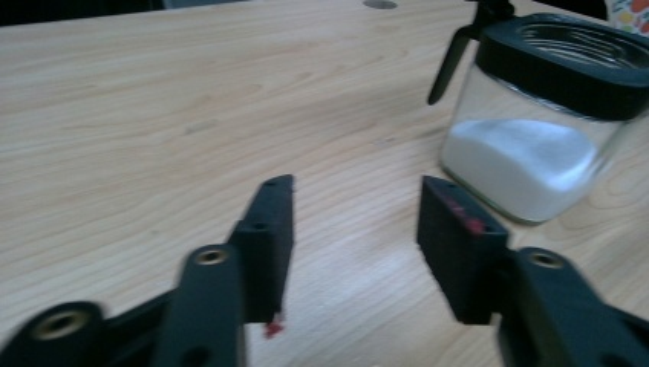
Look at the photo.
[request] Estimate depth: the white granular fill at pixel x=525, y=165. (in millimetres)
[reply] I'd estimate 160 millimetres.
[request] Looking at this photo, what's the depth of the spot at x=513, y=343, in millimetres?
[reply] Close to 63 millimetres.
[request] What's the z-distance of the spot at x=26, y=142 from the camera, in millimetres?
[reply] About 208 millimetres.
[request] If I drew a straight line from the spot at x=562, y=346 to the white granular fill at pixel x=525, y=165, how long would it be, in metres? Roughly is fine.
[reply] 0.13 metres or so.
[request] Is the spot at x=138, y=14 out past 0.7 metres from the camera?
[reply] no
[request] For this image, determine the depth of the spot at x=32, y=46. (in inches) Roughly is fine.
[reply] It's about 12 inches away.
